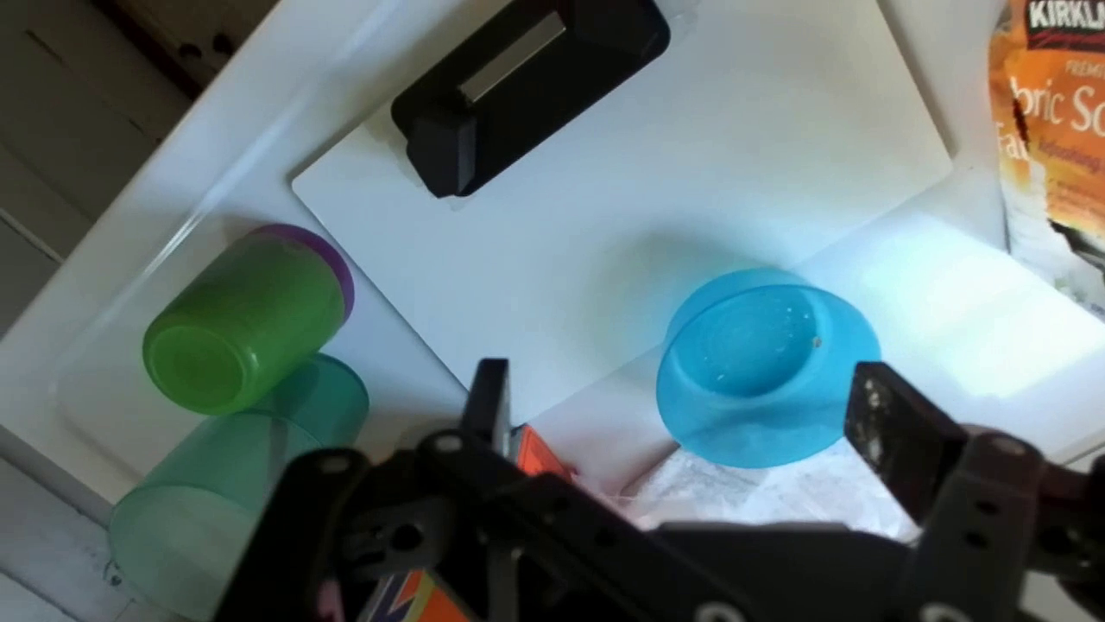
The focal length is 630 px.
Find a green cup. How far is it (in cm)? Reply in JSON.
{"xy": [262, 307], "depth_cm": 31.2}
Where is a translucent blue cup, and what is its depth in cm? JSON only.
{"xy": [769, 342], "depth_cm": 38.0}
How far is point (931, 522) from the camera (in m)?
0.09
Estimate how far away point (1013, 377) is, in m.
0.38
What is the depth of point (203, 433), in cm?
31.9
